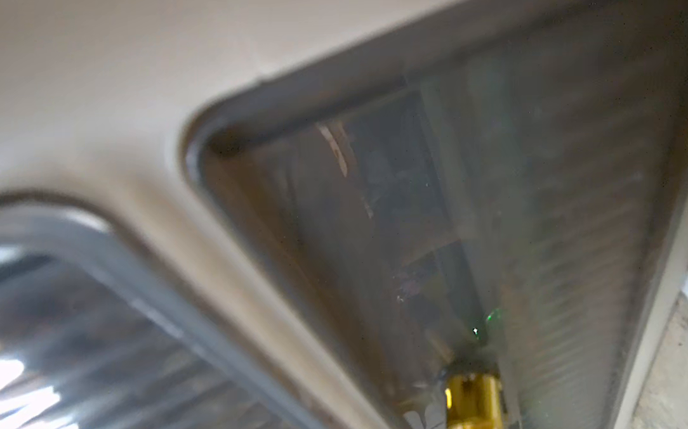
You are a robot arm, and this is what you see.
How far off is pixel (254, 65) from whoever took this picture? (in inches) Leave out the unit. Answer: 1.9
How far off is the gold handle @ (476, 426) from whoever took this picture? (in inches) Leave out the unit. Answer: 3.6
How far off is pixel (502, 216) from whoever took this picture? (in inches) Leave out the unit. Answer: 2.6
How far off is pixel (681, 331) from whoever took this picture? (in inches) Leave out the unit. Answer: 4.2
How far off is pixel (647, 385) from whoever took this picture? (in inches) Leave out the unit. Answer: 5.4
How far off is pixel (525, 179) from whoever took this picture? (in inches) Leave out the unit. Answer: 2.4
